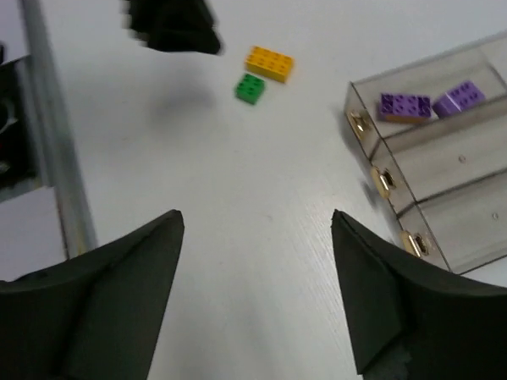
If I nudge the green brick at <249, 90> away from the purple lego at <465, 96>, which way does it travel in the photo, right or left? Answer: left
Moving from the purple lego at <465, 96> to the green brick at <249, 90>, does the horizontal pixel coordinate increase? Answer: no
